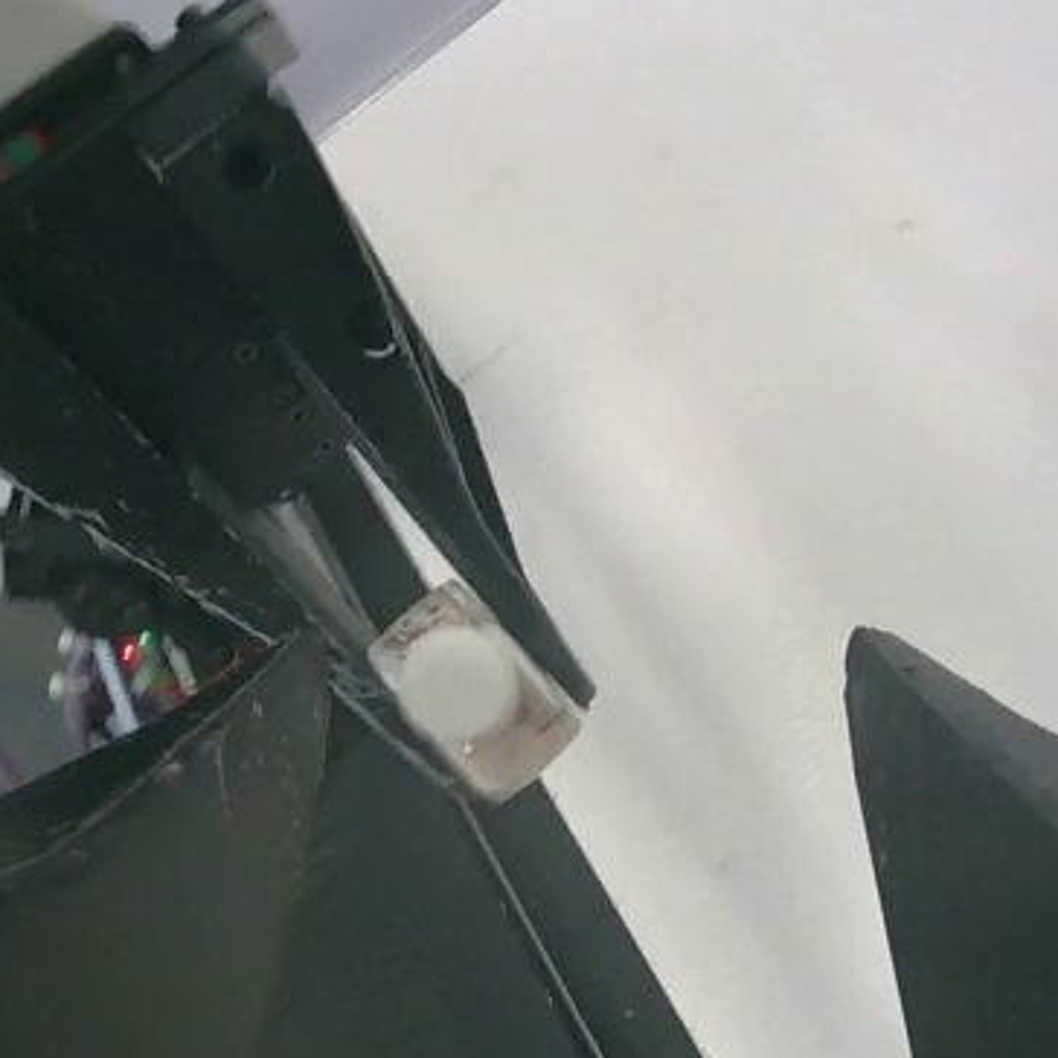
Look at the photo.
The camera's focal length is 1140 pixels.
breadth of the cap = 20 millimeters
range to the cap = 186 millimeters
